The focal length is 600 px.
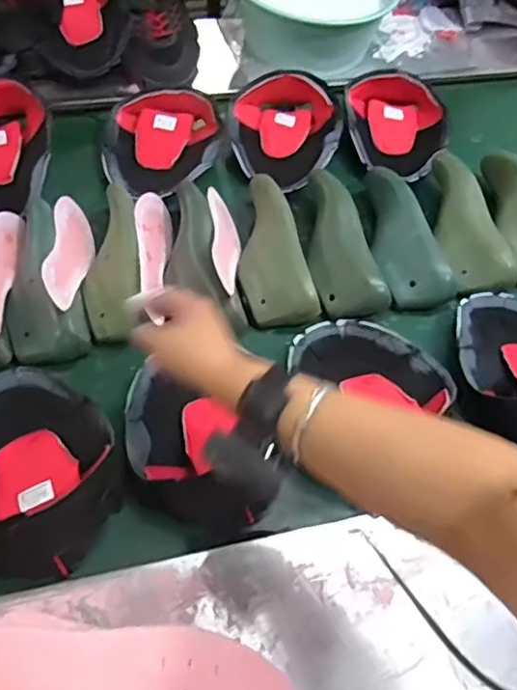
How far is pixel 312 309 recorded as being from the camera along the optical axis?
2.552 ft

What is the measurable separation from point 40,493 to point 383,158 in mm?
751

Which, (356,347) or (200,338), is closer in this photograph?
(200,338)

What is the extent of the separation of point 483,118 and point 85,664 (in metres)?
1.275

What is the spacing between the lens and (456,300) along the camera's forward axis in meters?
0.856

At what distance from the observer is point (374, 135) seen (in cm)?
104.7

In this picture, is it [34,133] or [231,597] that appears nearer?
[231,597]

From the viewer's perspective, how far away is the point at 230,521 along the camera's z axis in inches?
25.30

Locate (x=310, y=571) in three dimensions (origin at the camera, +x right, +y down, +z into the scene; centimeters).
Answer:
(5.2, 22.8, 61.0)

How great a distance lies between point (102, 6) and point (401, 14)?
617 mm

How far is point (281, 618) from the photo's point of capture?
583 millimetres

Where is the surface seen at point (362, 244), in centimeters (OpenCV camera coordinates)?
(14.4, -13.9, 84.1)

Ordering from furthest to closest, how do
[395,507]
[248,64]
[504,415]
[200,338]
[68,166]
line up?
[248,64] → [68,166] → [504,415] → [200,338] → [395,507]

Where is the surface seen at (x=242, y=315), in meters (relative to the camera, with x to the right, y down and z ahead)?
(-0.020, -0.038, 0.762)

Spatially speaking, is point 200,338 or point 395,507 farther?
point 200,338

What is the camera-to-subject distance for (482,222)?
87.6 cm

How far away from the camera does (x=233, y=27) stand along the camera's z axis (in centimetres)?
117.7

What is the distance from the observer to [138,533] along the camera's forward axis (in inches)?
25.01

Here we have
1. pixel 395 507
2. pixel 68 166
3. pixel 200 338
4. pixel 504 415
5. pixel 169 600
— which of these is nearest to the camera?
pixel 395 507

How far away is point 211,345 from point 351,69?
905 mm

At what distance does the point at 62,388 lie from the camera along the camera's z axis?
662mm

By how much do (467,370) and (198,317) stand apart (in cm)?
38.0

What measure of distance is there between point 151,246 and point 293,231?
189mm
